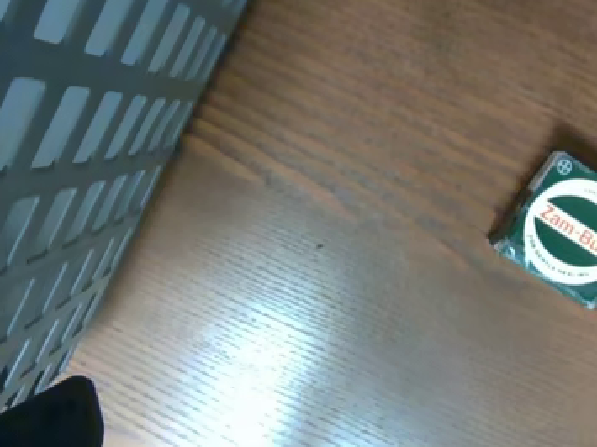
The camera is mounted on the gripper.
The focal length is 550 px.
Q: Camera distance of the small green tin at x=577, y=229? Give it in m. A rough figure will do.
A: Around 0.27 m.
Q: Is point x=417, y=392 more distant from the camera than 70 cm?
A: no
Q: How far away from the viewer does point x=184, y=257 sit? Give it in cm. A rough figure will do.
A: Close to 34 cm.
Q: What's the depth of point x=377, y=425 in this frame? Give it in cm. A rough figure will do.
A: 33 cm or so.
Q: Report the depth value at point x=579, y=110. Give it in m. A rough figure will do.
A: That's 0.29 m.
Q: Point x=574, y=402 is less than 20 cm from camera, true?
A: no
